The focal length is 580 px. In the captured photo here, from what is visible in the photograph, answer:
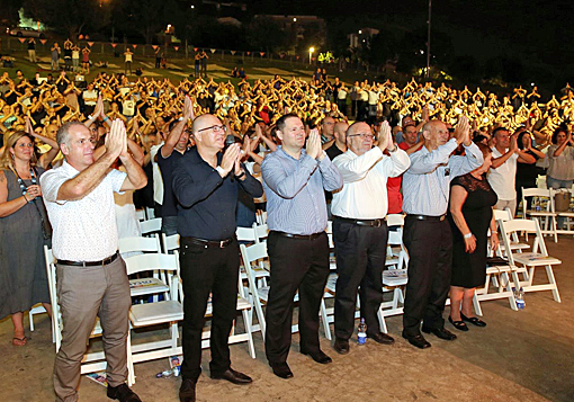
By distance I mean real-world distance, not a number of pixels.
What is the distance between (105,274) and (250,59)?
4597 cm

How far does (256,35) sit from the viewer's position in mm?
69556

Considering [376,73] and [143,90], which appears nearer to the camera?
[143,90]

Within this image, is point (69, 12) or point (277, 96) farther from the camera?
point (69, 12)

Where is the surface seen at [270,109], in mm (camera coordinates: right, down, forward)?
(-483, -2691, 17204)

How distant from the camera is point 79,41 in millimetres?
50689

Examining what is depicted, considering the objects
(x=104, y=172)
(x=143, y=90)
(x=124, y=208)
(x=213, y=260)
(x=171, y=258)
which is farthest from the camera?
(x=143, y=90)

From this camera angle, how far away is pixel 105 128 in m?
6.46

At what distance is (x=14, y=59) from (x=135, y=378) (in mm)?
32792

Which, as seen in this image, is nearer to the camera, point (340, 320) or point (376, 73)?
point (340, 320)

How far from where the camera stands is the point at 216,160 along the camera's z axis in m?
4.32

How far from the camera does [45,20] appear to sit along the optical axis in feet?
177

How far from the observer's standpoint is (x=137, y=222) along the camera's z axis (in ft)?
20.0

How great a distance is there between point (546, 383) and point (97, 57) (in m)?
37.9

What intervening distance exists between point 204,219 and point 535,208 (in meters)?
8.43

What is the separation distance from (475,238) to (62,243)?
381 cm

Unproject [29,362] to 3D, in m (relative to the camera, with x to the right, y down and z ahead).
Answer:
(-2.17, 1.36, 4.89)

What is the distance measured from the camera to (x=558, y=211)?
998cm

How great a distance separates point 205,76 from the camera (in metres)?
35.9

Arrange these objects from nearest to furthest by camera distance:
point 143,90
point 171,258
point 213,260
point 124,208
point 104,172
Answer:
1. point 104,172
2. point 213,260
3. point 171,258
4. point 124,208
5. point 143,90

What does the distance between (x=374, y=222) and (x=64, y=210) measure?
2.59 m

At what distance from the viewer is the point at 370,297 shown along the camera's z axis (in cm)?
535

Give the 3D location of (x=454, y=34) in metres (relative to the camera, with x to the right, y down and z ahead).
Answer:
(21.31, -21.26, 74.91)
